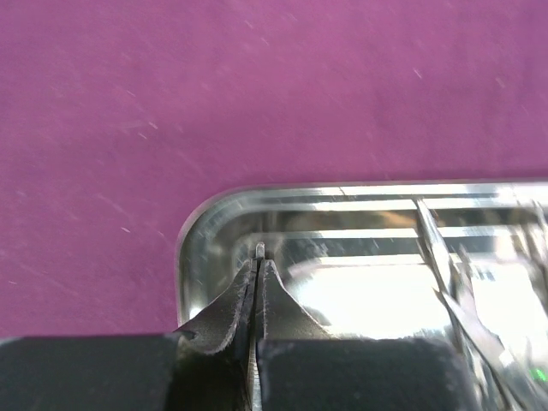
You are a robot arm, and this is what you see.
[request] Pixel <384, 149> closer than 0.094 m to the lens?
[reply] no
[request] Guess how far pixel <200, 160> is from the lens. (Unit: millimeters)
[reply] 144
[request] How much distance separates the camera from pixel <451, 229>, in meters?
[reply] 0.148
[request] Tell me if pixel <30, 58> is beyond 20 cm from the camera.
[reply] no
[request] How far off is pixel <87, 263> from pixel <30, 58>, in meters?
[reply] 0.090
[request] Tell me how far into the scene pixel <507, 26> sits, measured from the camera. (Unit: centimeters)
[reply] 13.7
